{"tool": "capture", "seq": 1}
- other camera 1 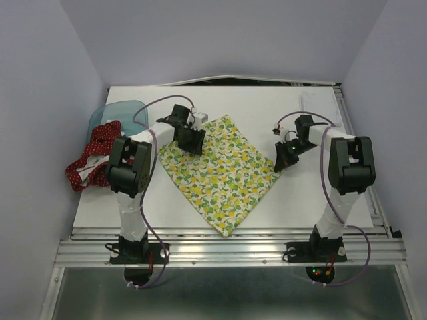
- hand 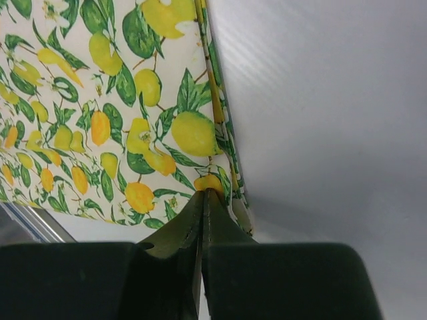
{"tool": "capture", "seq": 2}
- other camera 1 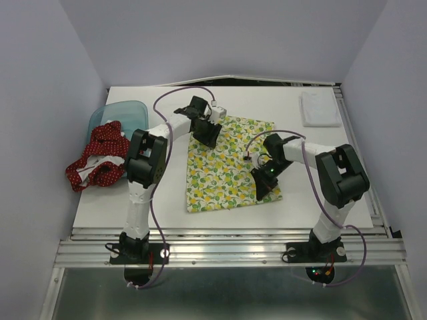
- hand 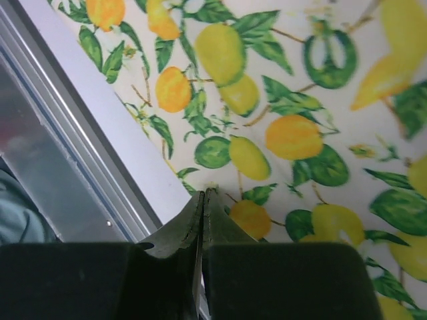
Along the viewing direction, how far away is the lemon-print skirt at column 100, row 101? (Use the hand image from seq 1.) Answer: It's about 15.2 centimetres away.
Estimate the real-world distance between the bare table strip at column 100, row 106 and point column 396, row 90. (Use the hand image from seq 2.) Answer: Straight line: 18.7 centimetres.
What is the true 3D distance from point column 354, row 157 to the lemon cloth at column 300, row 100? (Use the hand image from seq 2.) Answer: approx 2.9 centimetres
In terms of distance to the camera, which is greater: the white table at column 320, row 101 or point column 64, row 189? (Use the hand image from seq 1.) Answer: Point column 64, row 189, by depth.
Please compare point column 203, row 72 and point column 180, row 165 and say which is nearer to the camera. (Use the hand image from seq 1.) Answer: That would be point column 203, row 72.
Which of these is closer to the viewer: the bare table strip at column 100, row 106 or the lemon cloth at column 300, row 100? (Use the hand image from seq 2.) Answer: Looks like the lemon cloth.
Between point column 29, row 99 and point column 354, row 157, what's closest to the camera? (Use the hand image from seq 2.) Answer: That would be point column 354, row 157.
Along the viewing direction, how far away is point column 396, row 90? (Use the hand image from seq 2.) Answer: Around 7.7 centimetres.
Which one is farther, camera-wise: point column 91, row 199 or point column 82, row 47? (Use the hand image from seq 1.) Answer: Point column 91, row 199 is farther.
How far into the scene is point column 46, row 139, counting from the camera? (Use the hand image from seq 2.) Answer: It's roughly 32.6 centimetres from the lens.
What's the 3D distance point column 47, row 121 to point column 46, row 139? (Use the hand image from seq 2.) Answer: About 4.1 centimetres apart.
